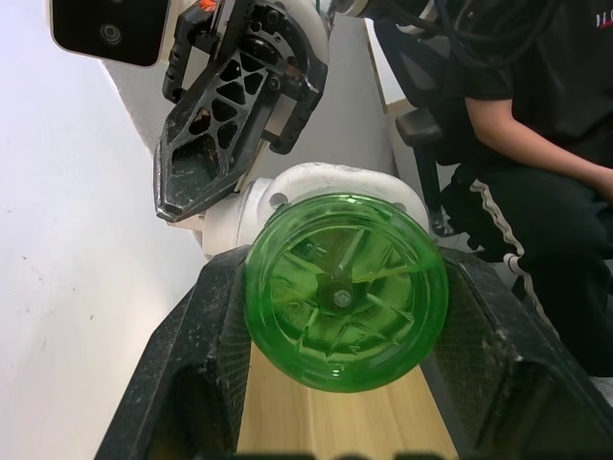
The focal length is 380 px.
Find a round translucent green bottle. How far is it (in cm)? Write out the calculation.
Pixel: (348, 289)
Opposite edges: (246, 292), (447, 292)
Span in the image = 447 - 246 = 201 px
Physical span ~ 4.2 cm
Distance = focal length * physical span / span in the image = 380 * 4.2 / 201 = 7.9 cm
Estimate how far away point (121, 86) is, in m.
0.596
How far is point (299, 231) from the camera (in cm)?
8.3
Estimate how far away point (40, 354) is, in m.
0.317
